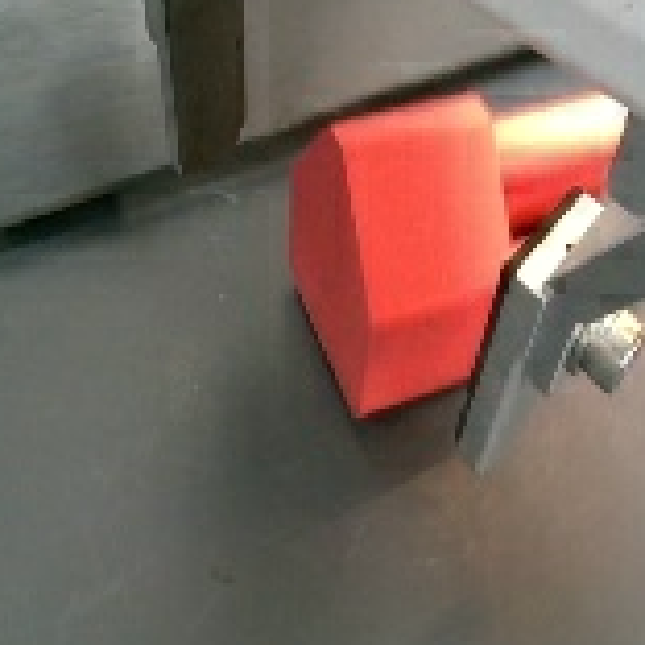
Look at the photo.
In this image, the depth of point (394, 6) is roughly 25 cm.
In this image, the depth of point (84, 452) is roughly 17 cm.
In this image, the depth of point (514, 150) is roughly 17 cm.
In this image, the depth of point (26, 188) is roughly 21 cm.
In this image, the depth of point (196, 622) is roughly 14 cm.
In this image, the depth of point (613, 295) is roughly 10 cm.
